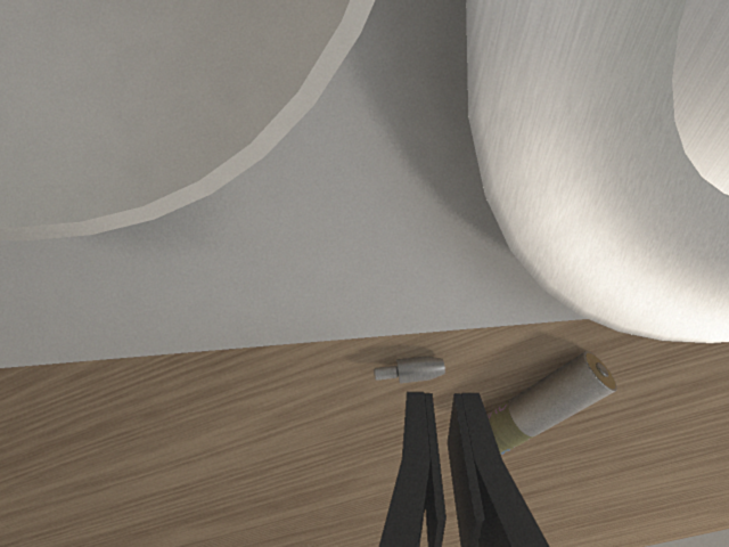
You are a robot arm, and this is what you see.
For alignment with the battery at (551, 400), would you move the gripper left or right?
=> Pretty sure it's right.
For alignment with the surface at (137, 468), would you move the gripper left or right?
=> Pretty sure it's left.
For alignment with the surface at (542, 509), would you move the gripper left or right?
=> Pretty sure it's right.
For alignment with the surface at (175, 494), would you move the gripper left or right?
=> Pretty sure it's left.
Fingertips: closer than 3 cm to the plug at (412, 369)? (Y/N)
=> N
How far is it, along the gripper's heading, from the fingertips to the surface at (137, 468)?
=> Approximately 0.055 m.
